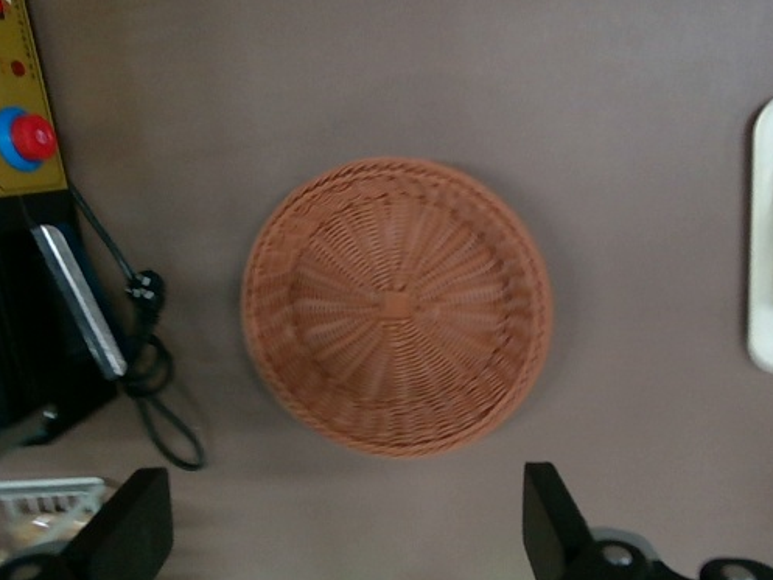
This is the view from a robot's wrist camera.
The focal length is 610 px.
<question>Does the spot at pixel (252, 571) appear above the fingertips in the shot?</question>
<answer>Nope</answer>
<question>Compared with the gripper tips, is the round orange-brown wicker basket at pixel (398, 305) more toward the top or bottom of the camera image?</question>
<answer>Top</answer>
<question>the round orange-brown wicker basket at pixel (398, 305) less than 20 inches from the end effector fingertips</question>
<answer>Yep</answer>
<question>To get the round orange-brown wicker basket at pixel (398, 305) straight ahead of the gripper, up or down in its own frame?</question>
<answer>Down</answer>
